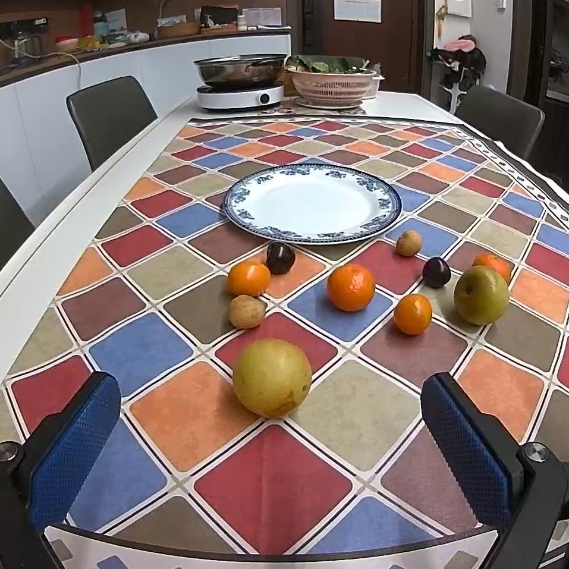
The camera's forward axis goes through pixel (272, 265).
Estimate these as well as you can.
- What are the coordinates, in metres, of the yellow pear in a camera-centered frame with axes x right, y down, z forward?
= (0.000, 0.059, 0.200)
